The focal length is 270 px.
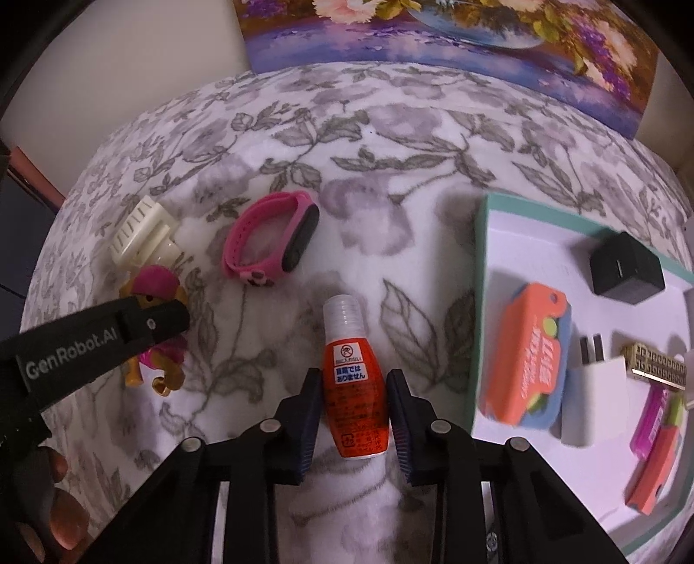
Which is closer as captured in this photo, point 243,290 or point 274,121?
point 243,290

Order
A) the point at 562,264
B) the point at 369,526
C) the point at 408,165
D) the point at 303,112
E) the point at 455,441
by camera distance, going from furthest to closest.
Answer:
the point at 303,112 > the point at 408,165 > the point at 562,264 > the point at 369,526 > the point at 455,441

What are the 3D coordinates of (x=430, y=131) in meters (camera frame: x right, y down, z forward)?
(0.063, -0.138, 0.172)

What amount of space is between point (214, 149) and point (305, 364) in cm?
22.6

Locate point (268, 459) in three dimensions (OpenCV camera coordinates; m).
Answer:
(-0.024, 0.044, 0.064)

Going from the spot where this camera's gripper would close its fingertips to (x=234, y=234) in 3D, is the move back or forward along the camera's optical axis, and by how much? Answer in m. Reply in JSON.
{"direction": "forward", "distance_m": 0.022}

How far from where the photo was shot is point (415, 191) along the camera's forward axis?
0.514 ft

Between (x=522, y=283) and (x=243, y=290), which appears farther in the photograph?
(x=243, y=290)

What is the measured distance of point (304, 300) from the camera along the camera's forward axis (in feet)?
0.47

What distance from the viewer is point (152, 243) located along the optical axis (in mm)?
147

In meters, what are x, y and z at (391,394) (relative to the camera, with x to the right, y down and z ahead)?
(0.016, 0.035, 0.102)

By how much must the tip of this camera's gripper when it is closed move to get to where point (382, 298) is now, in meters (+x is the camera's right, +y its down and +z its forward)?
(0.015, -0.040, 0.011)

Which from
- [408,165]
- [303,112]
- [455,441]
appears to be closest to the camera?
[455,441]

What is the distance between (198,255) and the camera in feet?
0.54

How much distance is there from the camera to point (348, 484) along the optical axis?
0.371 ft

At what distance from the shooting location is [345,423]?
4.11 inches

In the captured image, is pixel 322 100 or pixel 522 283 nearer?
pixel 522 283

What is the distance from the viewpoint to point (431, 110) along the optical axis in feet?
0.56

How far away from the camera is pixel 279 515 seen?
11.0 cm

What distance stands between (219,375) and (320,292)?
7.7 centimetres

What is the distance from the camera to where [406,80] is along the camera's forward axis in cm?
20.6

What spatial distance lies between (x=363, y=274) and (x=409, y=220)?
4.5 centimetres

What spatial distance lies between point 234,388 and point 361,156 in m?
0.17

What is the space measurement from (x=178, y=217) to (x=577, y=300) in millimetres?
299

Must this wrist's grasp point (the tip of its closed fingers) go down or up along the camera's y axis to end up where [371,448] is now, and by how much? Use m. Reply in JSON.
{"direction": "down", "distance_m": 0.026}

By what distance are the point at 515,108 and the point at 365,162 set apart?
192 millimetres

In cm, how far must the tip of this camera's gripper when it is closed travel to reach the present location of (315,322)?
3.6
